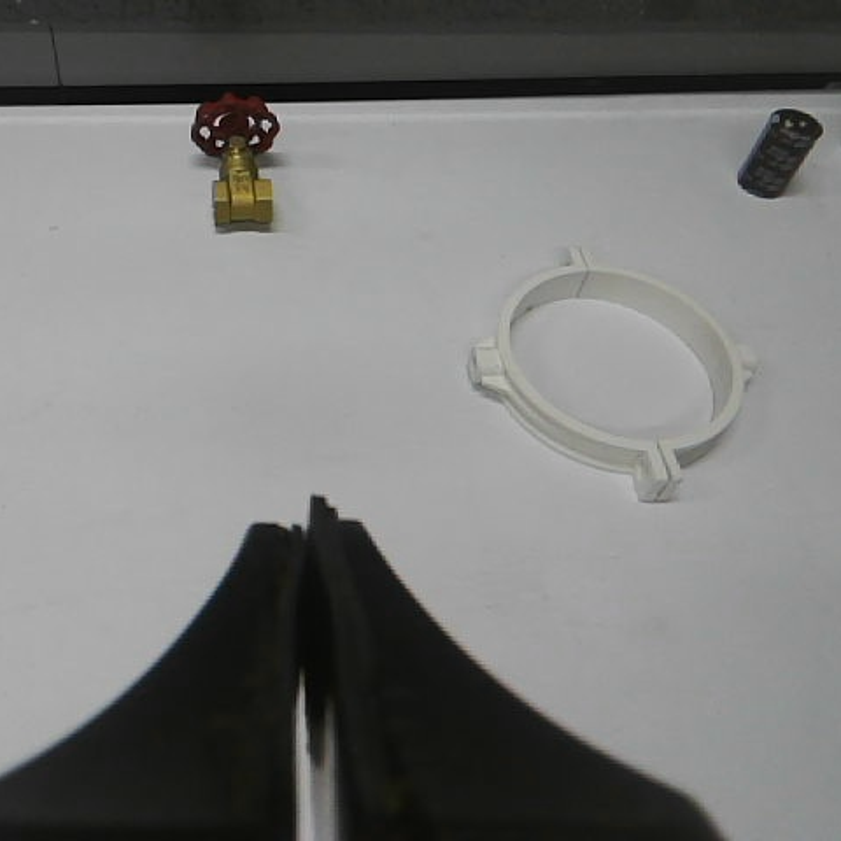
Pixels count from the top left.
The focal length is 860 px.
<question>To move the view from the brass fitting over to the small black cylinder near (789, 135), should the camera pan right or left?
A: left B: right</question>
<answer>B</answer>
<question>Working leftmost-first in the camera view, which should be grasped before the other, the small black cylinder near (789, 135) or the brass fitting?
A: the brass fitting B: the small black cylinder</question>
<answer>A</answer>
